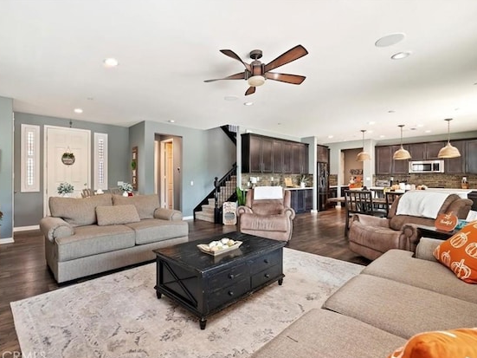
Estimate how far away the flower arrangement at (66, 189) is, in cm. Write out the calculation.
Endpoints: (56, 189), (74, 189)
Physical size ~ 35.7 cm
Size in pixels = 74 - 56 = 18 px
Focal length ~ 250 px
Depth = focal length * physical size / size in pixels = 250 * 35.7 / 18 = 495.8 cm
